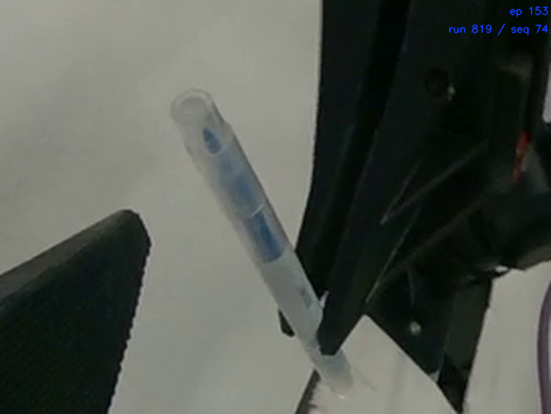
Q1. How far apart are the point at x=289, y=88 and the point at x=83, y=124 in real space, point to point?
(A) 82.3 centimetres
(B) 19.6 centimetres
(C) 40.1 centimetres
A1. B

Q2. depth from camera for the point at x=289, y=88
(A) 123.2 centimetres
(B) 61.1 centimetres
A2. B

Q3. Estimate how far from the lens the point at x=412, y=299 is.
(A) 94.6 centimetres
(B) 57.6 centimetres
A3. B

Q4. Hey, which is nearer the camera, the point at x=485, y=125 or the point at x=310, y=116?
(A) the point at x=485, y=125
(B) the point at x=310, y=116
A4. A

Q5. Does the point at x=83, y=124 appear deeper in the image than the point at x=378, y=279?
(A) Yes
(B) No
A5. A

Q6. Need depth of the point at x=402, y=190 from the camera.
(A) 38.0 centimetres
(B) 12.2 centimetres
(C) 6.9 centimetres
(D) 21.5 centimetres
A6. D

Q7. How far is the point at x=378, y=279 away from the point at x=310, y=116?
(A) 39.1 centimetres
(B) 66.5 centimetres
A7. A

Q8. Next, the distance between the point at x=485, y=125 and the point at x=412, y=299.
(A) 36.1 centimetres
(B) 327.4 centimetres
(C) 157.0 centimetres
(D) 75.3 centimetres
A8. A

